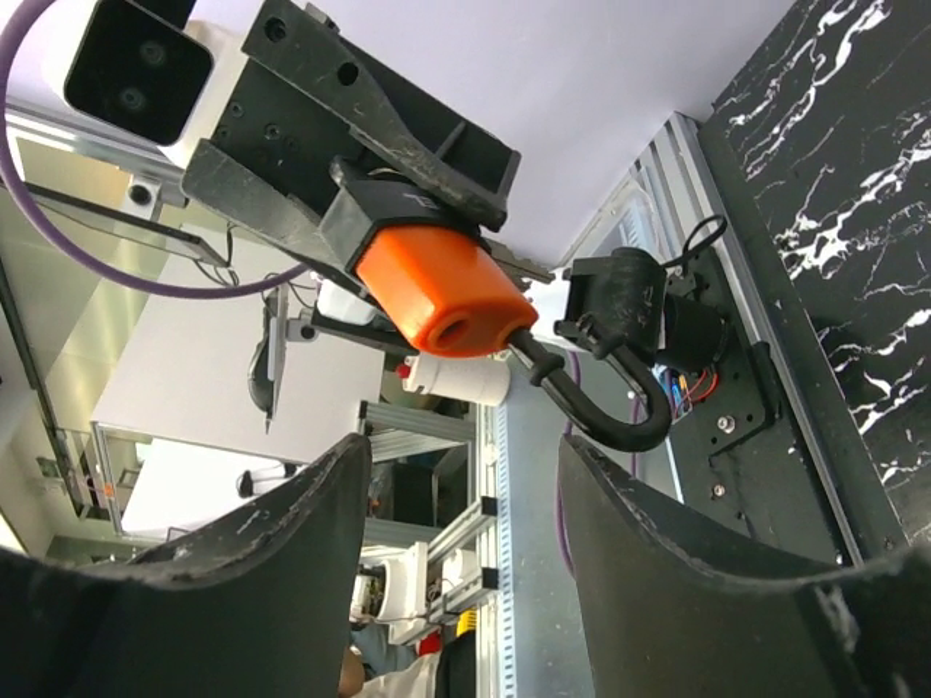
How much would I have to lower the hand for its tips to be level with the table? I'd estimate 31.2 cm.
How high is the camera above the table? The camera is at 36.2 cm.
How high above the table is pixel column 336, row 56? It's 36.7 cm up.
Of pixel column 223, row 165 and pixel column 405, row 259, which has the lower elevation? Pixel column 405, row 259 is lower.
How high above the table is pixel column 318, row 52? It's 37.3 cm up.
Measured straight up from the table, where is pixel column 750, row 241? It's 0.0 cm up.
